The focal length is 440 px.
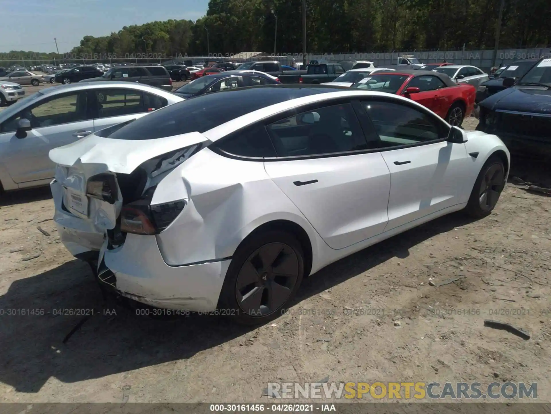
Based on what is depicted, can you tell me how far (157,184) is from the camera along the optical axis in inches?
105

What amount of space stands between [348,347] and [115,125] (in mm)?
2758

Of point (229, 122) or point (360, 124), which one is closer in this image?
point (229, 122)

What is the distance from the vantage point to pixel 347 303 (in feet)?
11.6

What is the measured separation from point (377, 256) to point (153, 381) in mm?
2438

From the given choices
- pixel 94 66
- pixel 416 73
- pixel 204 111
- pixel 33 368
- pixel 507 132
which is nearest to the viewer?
pixel 33 368

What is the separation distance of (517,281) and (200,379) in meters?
2.85

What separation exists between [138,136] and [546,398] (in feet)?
10.3

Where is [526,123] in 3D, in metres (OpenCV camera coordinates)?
(3.69, -1.22, 6.43)

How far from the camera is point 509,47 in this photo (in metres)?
49.2

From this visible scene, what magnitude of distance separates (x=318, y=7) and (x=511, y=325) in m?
75.1

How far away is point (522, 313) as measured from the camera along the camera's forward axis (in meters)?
3.39

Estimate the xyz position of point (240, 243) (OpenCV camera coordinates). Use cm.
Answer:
(-23, 24, 286)

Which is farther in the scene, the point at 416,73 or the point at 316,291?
the point at 416,73

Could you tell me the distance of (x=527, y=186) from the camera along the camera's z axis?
634cm

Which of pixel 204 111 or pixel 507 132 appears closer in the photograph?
pixel 204 111

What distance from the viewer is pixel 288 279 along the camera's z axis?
129 inches

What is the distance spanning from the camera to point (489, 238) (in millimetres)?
4668

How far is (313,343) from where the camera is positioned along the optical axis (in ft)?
10.0

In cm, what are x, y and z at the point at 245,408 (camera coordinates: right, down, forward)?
(-17, 115, 250)

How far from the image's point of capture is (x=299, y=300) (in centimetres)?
359

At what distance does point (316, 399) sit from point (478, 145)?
11.3 feet

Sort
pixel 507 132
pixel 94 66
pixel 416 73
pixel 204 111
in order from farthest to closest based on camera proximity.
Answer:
pixel 94 66
pixel 416 73
pixel 507 132
pixel 204 111
